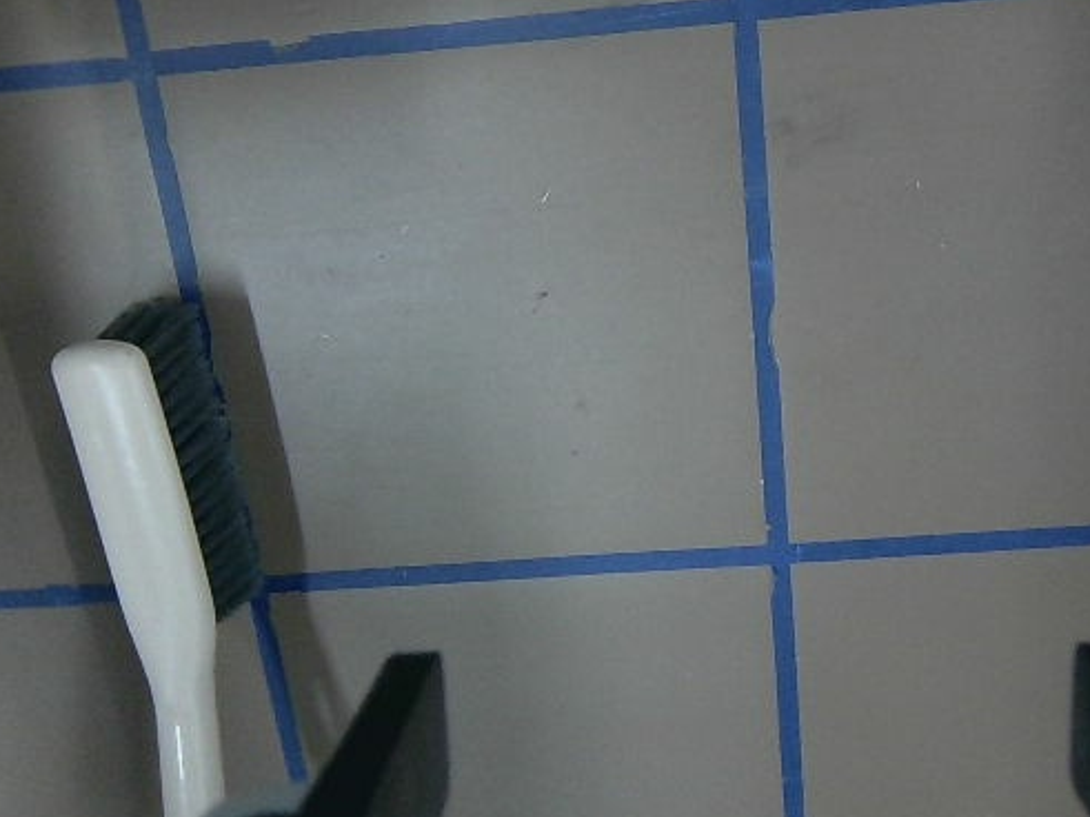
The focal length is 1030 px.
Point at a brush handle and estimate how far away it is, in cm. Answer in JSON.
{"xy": [105, 382], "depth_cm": 39.4}
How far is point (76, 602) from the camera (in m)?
0.490
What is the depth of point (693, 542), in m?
0.471
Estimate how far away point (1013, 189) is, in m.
0.420
